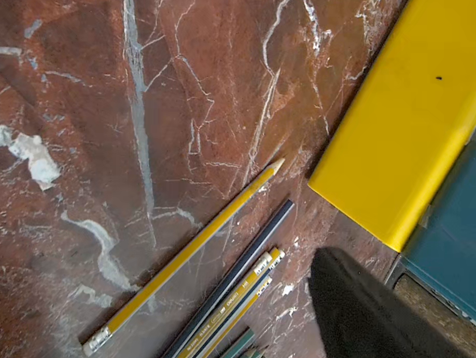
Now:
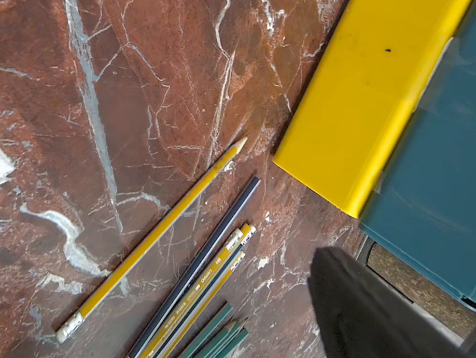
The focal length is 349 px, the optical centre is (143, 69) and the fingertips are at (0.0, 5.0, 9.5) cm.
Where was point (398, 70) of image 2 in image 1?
[450, 100]
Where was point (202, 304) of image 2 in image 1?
[225, 328]
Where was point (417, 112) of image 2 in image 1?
[470, 145]
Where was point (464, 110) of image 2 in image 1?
out of view
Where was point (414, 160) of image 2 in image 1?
[466, 196]
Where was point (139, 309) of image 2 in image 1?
[164, 328]
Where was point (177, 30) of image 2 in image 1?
[226, 45]
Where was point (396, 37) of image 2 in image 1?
[449, 65]
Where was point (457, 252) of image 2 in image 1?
out of view
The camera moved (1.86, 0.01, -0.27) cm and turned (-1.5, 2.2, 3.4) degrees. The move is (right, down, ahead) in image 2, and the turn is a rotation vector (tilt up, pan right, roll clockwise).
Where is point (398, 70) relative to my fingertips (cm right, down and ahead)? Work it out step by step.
In image 1: (450, 100)
Lens distortion: small
Corrected for the turn = (450, 100) rotated by (1.5, -2.2, -3.4) degrees = (428, 73)
Shift in x = 428 - 398 = 30 px
Pixels from centre = 428 - 143 = 285 px
Depth = (focal length * move right - pixels from centre * move ahead) / shift = (349 * 1.86 - 285 * (-0.27)) / 30 = (649.14 - (-76.95)) / 30 = 726.09 / 30 = 24.2 cm
Right of the camera = (x - centre x) * depth / focal length = (398 - 143) * 24.2 / 349 = 17.7 cm
Down from the camera = (y - centre y) * depth / focal length = (70 - 69) * 24.2 / 349 = 0.1 cm
Offset = (right, down, depth) - fingertips = (17.7, 0.1, 24.2) - (0.0, 5.0, 9.5) = (17.7, -4.9, 14.7) cm
If I closed now, would that point be between the fingertips? no
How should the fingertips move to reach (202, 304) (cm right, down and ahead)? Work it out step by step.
In image 1: (225, 328)
Lens distortion: small
Corrected for the turn = (225, 328) rotated by (1.5, -2.2, -3.4) degrees = (224, 307)
Shift in x = 224 - 202 = 22 px
Pixels from centre = 224 - 143 = 81 px
Depth = (focal length * move right - pixels from centre * move ahead) / shift = (349 * 1.86 - 81 * (-0.27)) / 22 = (649.14 - (-21.87)) / 22 = 671.01 / 22 = 30.5 cm
Right of the camera: about 5.2 cm
Down from the camera: about 19.2 cm
Offset = (right, down, depth) - fingertips = (5.2, 19.2, 30.5) - (0.0, 5.0, 9.5) = (5.2, 14.2, 21.0) cm
If I closed now, would that point be between the fingertips? no
